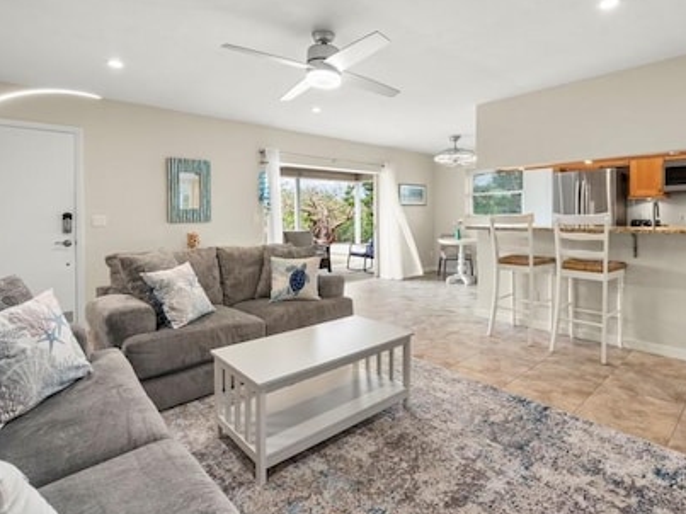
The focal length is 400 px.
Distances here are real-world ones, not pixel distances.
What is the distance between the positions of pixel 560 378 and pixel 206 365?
2.36 metres

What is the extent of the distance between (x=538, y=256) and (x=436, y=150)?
4.03 metres

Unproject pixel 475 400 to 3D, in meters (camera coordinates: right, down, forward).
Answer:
(0.83, 0.85, 2.49)

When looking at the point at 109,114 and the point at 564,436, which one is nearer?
the point at 564,436

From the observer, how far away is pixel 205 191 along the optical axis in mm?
4904

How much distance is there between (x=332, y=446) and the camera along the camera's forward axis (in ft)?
6.82

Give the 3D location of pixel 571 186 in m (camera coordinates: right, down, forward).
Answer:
(2.22, -0.70, 3.65)

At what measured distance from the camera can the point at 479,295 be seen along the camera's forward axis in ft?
14.7

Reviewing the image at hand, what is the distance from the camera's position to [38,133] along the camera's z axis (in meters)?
3.89

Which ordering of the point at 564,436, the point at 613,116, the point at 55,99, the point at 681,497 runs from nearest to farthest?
the point at 681,497 < the point at 564,436 < the point at 613,116 < the point at 55,99

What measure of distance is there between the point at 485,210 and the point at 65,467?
239 inches

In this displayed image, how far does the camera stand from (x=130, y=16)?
7.93 ft

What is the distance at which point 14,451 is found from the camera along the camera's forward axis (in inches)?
54.9

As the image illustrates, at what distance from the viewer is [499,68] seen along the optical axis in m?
3.13

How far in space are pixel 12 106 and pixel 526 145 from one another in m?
4.81

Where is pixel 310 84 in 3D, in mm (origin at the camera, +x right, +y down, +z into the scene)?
(-201, -1177, 2632)

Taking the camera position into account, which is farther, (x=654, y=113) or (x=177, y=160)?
(x=177, y=160)

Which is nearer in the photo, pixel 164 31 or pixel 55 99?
pixel 164 31

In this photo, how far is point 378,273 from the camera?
728cm

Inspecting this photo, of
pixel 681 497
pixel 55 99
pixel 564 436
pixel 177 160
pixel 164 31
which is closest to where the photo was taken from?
pixel 681 497

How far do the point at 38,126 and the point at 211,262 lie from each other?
2186mm

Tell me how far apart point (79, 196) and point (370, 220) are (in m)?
5.39

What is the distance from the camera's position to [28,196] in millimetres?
3909
